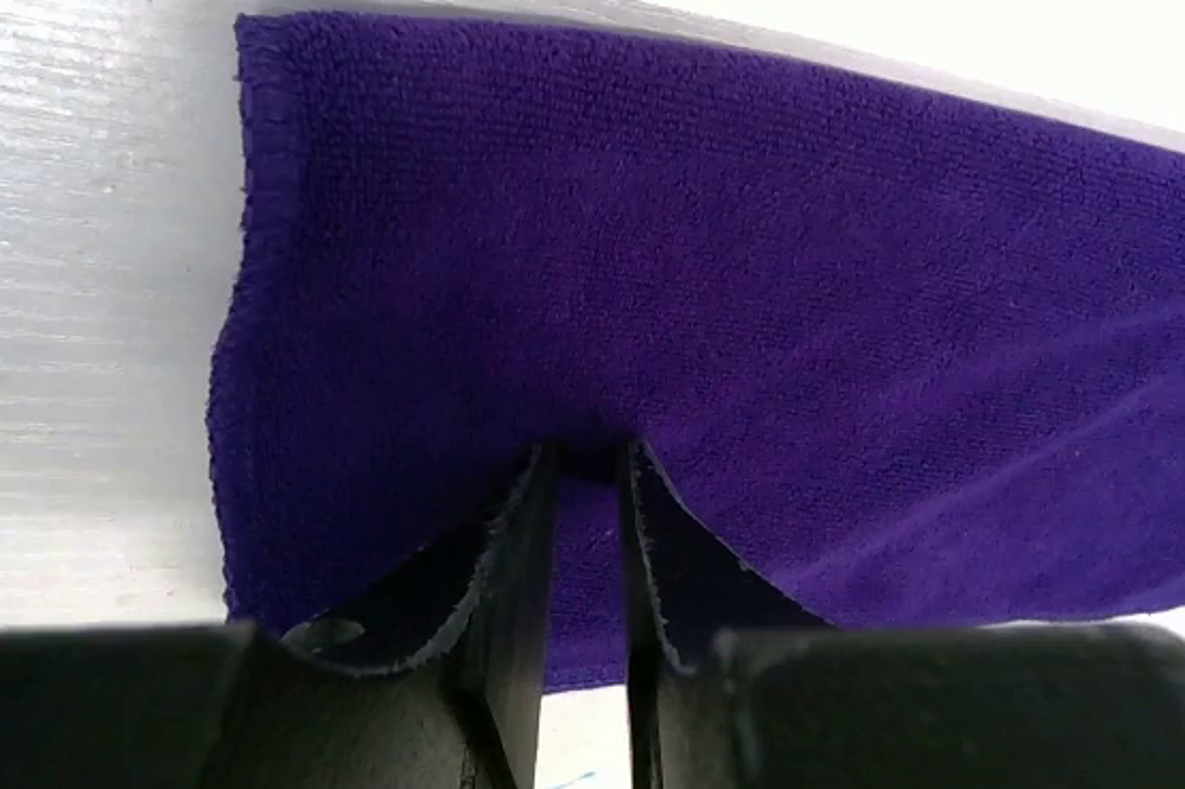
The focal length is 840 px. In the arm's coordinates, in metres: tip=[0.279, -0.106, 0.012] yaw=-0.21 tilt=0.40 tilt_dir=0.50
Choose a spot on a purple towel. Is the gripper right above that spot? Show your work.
Purple towel: pixel (959, 358)
Where the gripper would land: (588, 450)
Offset right in the picture ~ 0.075 m
Offset up in the picture ~ 0.005 m
Picture right, in the arm's axes = (cos(yaw), sin(yaw)) = (cos(-0.21), sin(-0.21)) = (0.978, -0.208)
Picture up, in the arm's axes = (-sin(yaw), cos(yaw)) = (0.208, 0.978)
Move = offset right * picture right + offset up * picture up = 0.075 * (0.978, -0.208) + 0.005 * (0.208, 0.978) = (0.074, -0.011) m
New position = tip + move = (0.279, -0.106) + (0.074, -0.011) = (0.353, -0.117) m
Length of the move = sqrt(0.074**2 + (-0.011)**2) = 0.075 m
Lined up (within 0.02 m)? 0.075 >= 0.02, so no
